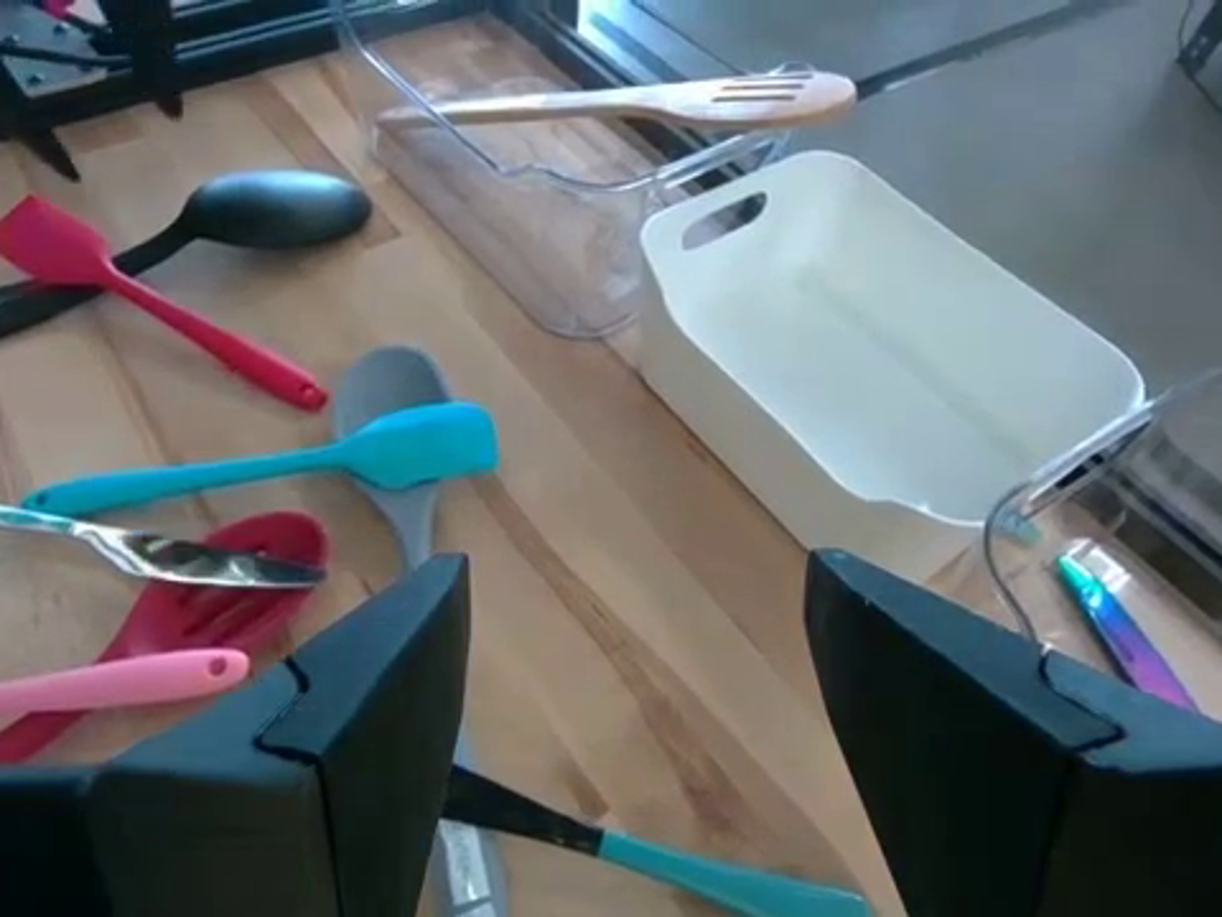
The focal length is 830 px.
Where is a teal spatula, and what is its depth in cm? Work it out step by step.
Pixel: (423, 444)
Edges: (65, 516), (494, 430)
Size in the image = sqrt((494 - 65)^2 + (516 - 430)^2) = 438 px
Real size: about 18.8 cm
Depth = focal length * real size / size in the image = 830 * 18.8 / 438 = 35.6 cm
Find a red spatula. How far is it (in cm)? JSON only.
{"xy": [47, 240], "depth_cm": 42.0}
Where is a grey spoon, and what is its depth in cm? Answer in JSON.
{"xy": [390, 383], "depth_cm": 38.6}
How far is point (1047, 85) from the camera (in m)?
2.30
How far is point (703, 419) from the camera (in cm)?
39.2
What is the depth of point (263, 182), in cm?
44.8
